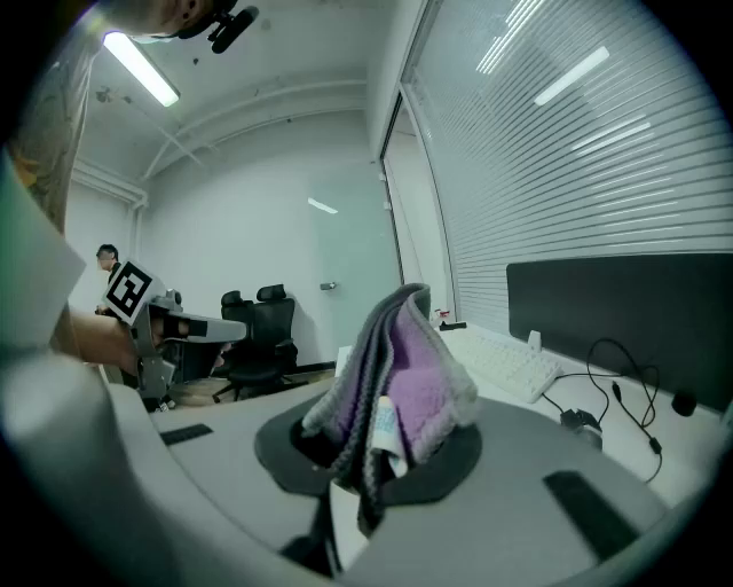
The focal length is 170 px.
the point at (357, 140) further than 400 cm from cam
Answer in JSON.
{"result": false}

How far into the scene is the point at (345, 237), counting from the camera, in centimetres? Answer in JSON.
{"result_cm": 186}

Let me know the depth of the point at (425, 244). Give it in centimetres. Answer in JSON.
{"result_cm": 215}

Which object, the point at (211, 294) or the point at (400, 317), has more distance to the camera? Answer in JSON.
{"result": "point at (211, 294)"}

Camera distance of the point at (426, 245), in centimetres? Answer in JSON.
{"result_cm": 215}

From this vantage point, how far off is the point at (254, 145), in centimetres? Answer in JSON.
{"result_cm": 174}

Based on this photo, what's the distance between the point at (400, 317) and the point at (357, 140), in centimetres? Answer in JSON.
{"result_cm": 256}

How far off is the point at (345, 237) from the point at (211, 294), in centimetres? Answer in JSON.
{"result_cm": 191}

